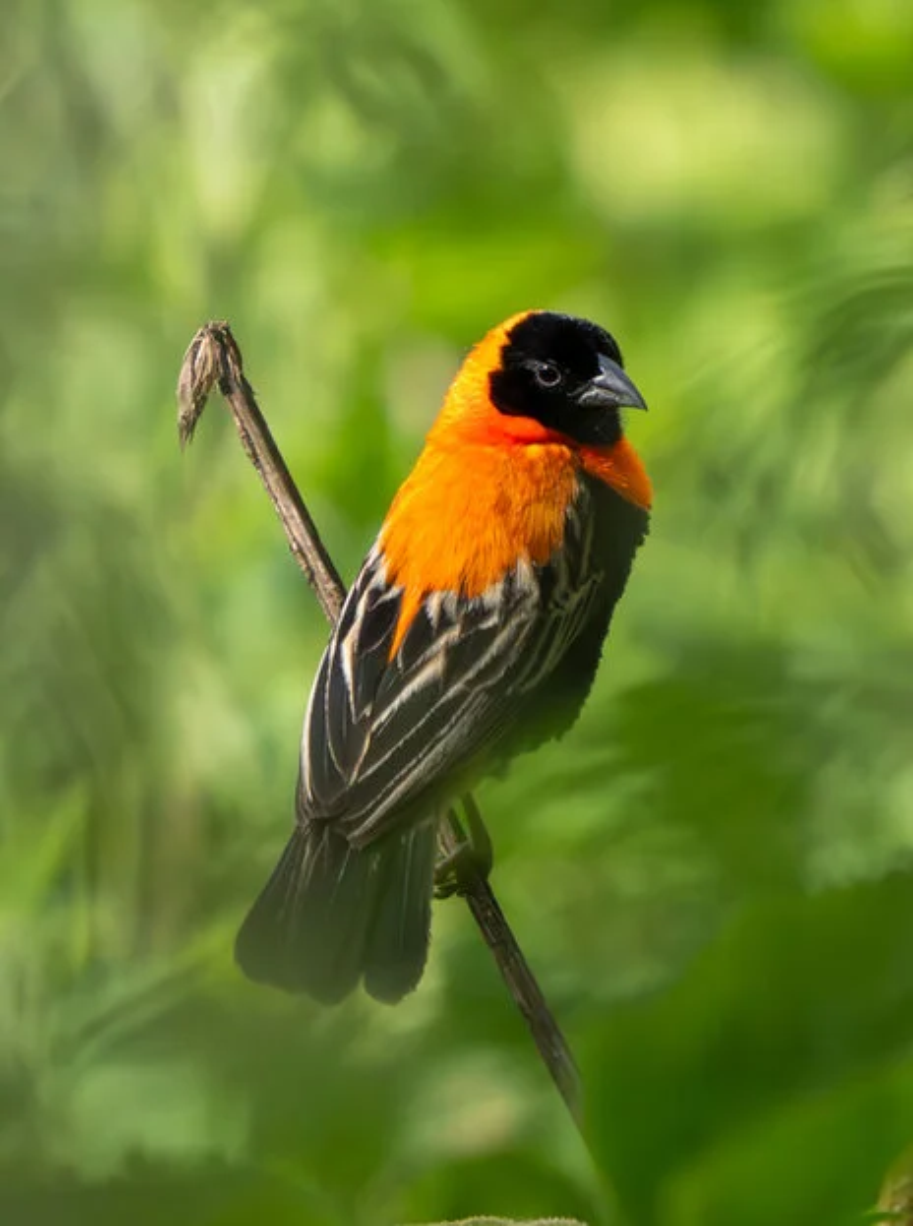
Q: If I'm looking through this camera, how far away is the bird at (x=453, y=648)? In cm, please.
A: 52.3 centimetres
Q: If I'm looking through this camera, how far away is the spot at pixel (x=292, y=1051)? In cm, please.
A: 38.0 centimetres
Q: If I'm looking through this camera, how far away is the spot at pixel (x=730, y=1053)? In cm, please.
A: 31.9 centimetres
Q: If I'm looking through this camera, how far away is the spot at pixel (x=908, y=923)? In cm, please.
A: 32.3 centimetres
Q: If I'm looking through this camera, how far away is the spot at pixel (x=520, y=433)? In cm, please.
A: 56.5 centimetres
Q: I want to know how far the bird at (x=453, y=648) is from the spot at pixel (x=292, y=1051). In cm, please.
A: 15.5 centimetres
